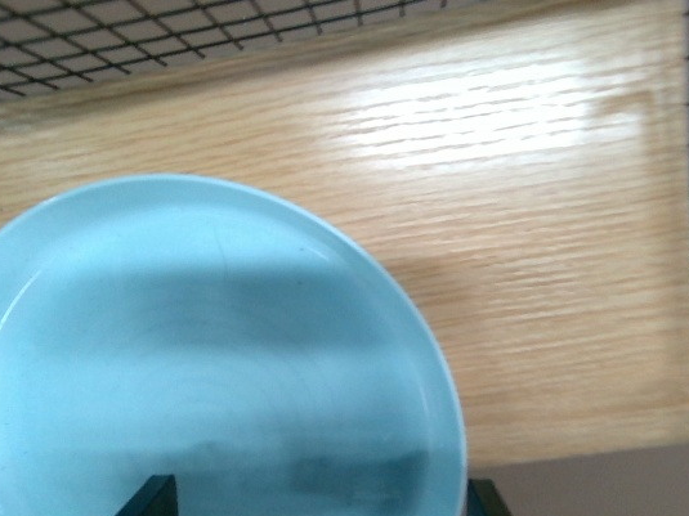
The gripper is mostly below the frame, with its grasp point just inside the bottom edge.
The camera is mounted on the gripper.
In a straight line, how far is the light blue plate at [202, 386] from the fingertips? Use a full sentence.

The gap between the jaw tips and the light blue plate at [202, 386] is about 56 mm.

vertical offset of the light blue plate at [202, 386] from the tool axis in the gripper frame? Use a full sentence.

The TCP, moving up or down in the gripper frame to center on the light blue plate at [202, 386], needs to go 32 mm up.

